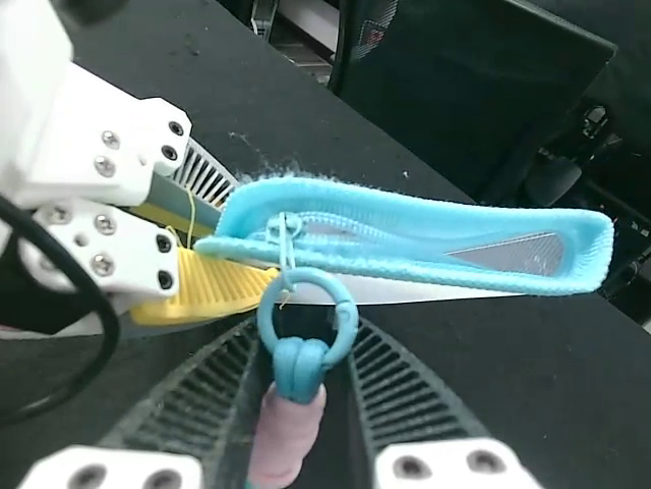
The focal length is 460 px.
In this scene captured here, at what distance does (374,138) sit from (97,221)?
0.408 m

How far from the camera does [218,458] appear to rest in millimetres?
84

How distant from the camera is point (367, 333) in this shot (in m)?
0.122

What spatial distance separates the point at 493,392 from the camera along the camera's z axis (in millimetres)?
308

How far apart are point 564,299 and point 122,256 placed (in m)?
0.384

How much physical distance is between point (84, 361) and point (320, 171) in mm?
250

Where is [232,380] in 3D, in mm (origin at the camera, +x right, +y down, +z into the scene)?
(-23, 31, 105)

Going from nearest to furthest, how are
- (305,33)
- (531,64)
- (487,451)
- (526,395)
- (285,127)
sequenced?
(487,451)
(526,395)
(285,127)
(531,64)
(305,33)

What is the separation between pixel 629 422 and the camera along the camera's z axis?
1.077 feet

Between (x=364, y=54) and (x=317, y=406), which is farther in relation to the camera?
(x=364, y=54)

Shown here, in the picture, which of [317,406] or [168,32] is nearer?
[317,406]

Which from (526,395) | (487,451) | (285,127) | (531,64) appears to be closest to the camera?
(487,451)

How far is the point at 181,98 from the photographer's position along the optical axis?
452 millimetres

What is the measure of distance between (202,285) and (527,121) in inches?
26.15

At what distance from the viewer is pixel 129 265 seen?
12.0 centimetres

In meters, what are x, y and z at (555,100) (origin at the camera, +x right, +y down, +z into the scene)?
(0.316, -0.205, 0.655)

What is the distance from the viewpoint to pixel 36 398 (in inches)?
8.92

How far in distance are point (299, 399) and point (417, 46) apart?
0.703m

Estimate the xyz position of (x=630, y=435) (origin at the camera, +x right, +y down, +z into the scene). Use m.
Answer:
(0.208, 0.133, 0.320)

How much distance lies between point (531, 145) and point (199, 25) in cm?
51.1

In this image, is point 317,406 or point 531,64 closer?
point 317,406

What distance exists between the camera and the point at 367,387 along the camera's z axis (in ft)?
0.336

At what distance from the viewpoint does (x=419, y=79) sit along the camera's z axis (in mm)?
745
